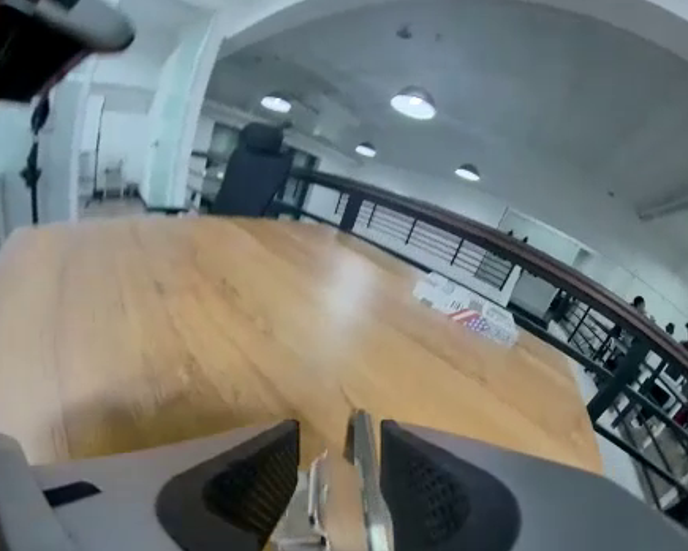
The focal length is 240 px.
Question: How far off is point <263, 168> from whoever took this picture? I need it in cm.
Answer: 120.5cm or so.

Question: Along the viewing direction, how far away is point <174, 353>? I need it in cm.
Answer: Around 20.3cm.

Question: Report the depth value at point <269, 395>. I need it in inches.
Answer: 8.0in.

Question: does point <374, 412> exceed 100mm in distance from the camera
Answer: yes

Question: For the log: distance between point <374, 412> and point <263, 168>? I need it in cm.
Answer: Just about 129.7cm.

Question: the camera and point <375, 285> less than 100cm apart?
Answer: yes

